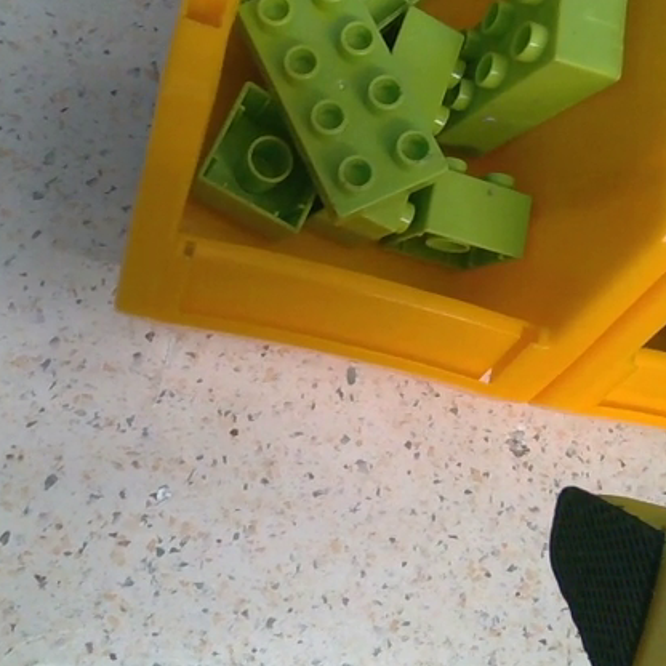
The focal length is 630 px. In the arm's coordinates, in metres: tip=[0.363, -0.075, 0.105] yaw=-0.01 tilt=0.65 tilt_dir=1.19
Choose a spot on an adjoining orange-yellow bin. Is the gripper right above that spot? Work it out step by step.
Adjoining orange-yellow bin: pixel (617, 173)
Where the gripper would land: (174, 451)
Offset right in the image ≈ 0.098 m
Offset up in the image ≈ 0.071 m
Image right, in the arm's axes = (cos(yaw), sin(yaw)) = (cos(-0.01), sin(-0.01)) = (1.000, -0.010)
Image up, in the arm's axes = (-sin(yaw), cos(yaw)) = (0.010, 1.000)
Move = offset right × image right + offset up × image up = 0.098 × (1.000, -0.010) + 0.071 × (0.010, 1.000) = (0.099, 0.070) m
New position = tip + move = (0.363, -0.075) + (0.099, 0.070) = (0.462, -0.005) m
Distance to move = √(0.099² + 0.070²) = 0.121 m
Lined up (within 0.02 m)? 0.121 ≥ 0.02, so no
